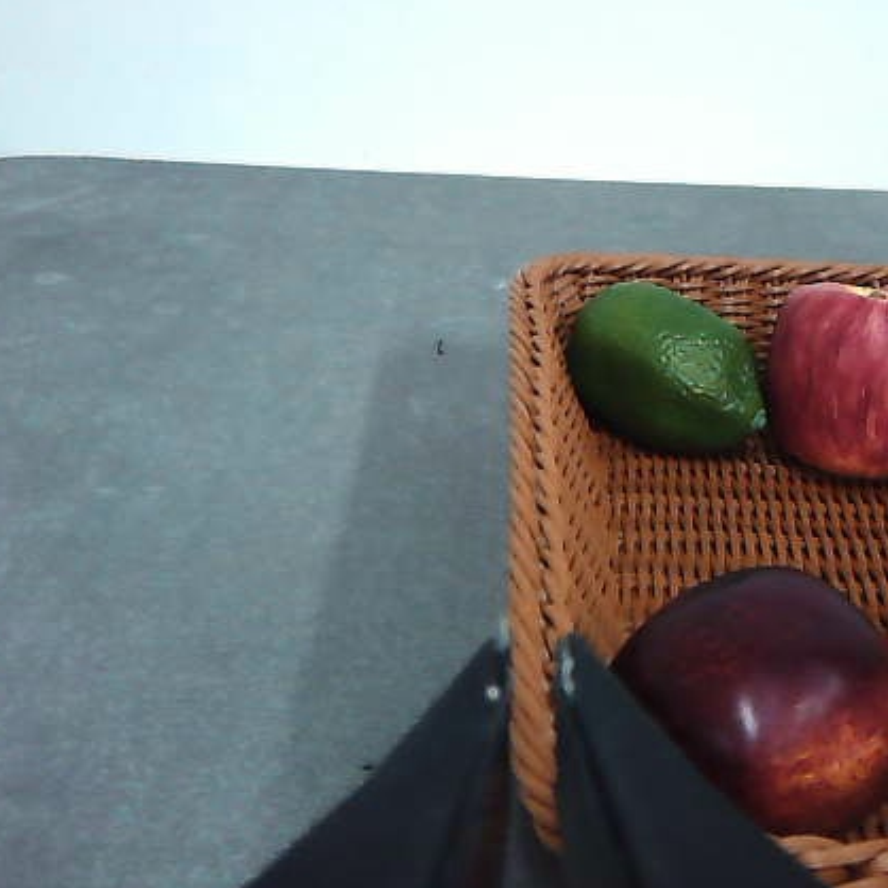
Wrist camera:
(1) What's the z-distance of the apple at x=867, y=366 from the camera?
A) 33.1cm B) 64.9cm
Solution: A
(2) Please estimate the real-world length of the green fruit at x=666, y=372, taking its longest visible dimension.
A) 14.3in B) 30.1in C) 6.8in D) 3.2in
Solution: D
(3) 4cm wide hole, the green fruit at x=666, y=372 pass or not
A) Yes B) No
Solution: B
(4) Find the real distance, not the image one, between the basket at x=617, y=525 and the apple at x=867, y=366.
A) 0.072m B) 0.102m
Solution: B
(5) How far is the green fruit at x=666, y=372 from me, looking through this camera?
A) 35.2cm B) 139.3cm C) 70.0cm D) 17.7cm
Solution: A
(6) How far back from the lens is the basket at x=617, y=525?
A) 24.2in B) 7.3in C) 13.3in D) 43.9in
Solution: C
